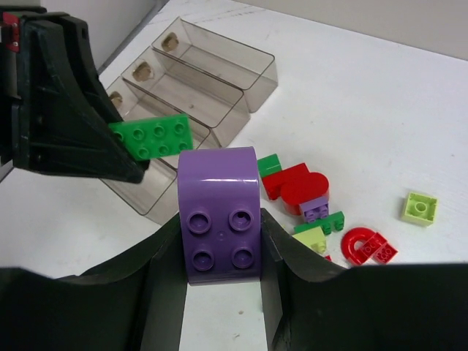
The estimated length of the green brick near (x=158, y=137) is 51 mm.
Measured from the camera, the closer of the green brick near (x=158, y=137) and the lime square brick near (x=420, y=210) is the green brick.
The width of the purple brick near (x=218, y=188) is 31 mm.
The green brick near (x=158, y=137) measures 30 mm across.
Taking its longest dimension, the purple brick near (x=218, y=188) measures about 55 mm.
